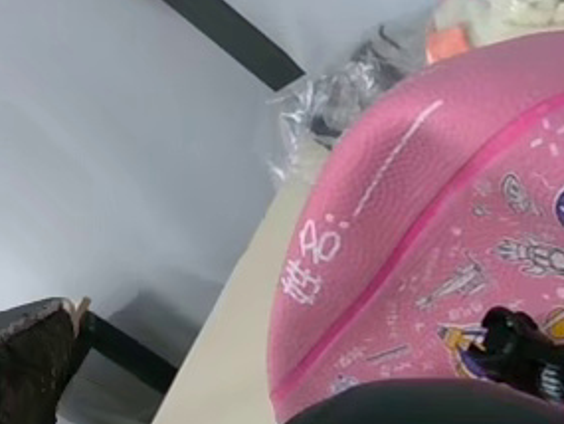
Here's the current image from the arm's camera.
### Tell me which of the surface at (289,100) and the surface at (282,325) is more distant from the lens.
the surface at (289,100)

### Work out how far the surface at (493,224) is from the camera's viewpoint.
20.9 centimetres

### Find the difference in distance from the camera, the surface at (289,48) versus the surface at (386,78).
36.9 centimetres

### Depth of the surface at (373,230) from the viewer?
22.8 centimetres

### Find the real distance, not the image one, between the surface at (373,230) and the surface at (289,100).
59.6 centimetres

